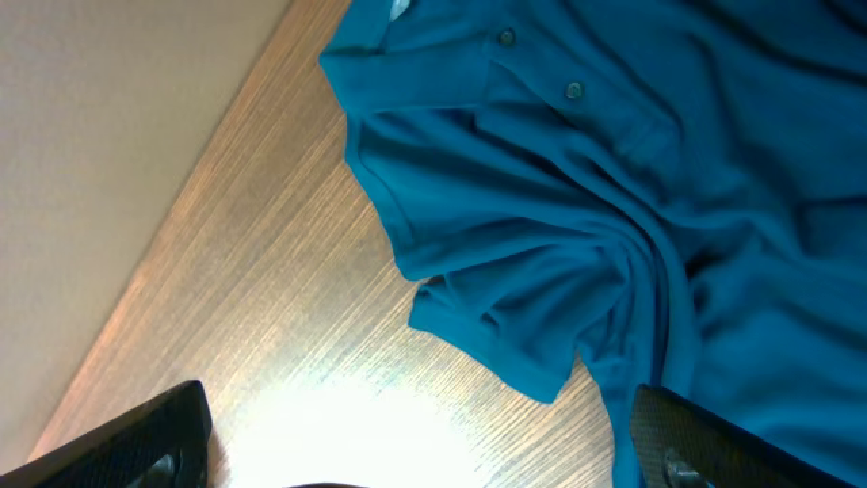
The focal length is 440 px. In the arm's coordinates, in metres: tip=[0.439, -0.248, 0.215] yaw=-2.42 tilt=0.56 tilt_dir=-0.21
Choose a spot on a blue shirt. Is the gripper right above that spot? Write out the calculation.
Blue shirt: pixel (606, 148)
Going straight down, the gripper lands at: (542, 299)
Error right in the picture ~ 0.039 m
Error up in the picture ~ 0.099 m
Picture right, in the arm's axes = (cos(yaw), sin(yaw)) = (cos(-2.42), sin(-2.42)) = (-0.751, -0.661)
Picture up, in the arm's axes = (-sin(yaw), cos(yaw)) = (0.661, -0.751)
Move = error right * picture right + error up * picture up = 0.039 * (-0.751, -0.661) + 0.099 * (0.661, -0.751) = (0.036, -0.100) m
New position = tip + move = (0.439, -0.248) + (0.036, -0.100) = (0.475, -0.348) m
Length of the move = sqrt(0.036**2 + (-0.100)**2) = 0.106 m
Lined up (within 0.02 m)? 0.106 >= 0.02, so no
